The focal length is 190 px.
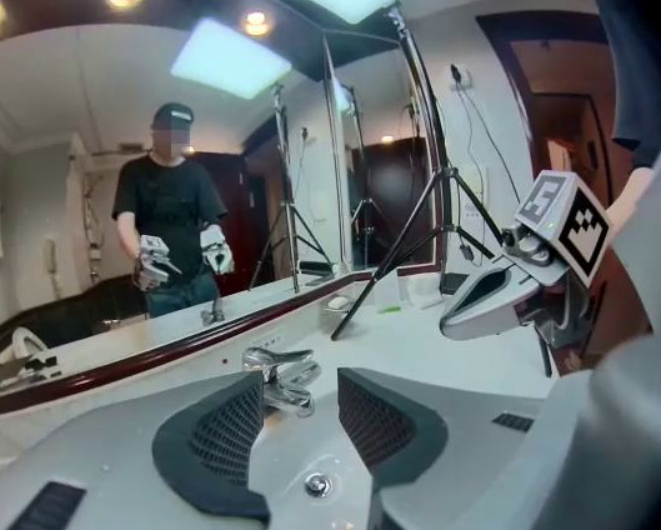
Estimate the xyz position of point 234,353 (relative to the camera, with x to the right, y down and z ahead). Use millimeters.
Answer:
(-189, 178, 322)

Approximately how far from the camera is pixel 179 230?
0.726 metres

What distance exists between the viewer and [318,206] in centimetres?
104.4

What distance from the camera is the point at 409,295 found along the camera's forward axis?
0.686m

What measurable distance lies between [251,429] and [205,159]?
2.071m

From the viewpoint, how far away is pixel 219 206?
87.1 centimetres

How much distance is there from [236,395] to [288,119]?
1378 millimetres

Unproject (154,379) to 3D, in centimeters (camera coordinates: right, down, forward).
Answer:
(-28.8, 19.1, 19.9)

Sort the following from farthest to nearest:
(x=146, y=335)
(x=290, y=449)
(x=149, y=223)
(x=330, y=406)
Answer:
(x=149, y=223) → (x=146, y=335) → (x=330, y=406) → (x=290, y=449)

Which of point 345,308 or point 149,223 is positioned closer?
point 345,308

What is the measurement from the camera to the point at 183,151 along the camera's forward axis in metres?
0.702

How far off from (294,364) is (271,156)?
72.92 inches

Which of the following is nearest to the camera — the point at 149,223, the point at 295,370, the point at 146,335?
the point at 295,370

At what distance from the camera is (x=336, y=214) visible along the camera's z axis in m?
1.011

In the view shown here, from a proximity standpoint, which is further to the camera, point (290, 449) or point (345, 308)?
point (345, 308)

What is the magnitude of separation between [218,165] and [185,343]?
1.890m

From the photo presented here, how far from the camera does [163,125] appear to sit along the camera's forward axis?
577mm

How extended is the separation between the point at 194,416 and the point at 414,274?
2.393 ft

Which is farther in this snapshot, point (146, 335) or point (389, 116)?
point (389, 116)

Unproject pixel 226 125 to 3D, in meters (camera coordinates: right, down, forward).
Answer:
(-0.927, -1.346, 1.394)

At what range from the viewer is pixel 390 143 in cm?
82.8

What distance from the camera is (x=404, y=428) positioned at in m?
0.062

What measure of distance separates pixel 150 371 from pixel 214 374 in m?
0.121
